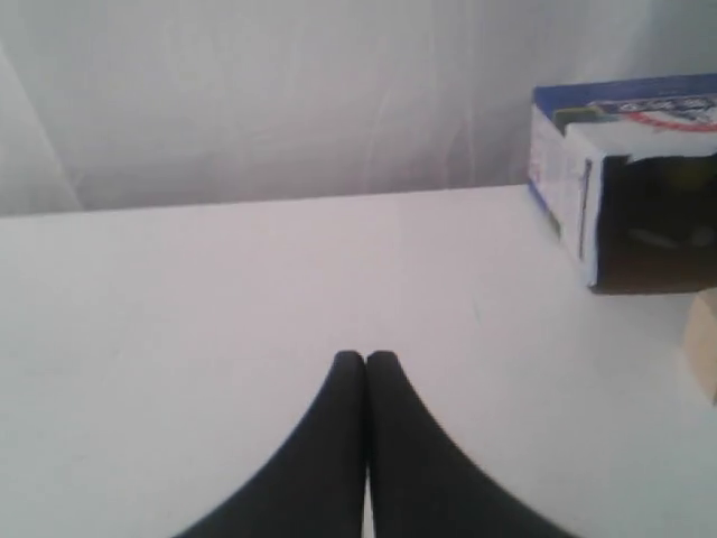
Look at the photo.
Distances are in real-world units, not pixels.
Q1. What distance separates pixel 19,491 from pixel 447,521? Tell me briefly.
A1. Straight line: 0.41 metres.

Q2. the depth at pixel 403,341? Answer in a sentence.
A2. I'd estimate 0.48 metres.

Q3. Locate any box and estimate the distance from the camera (m).
A3. 560,191, 0.58 metres

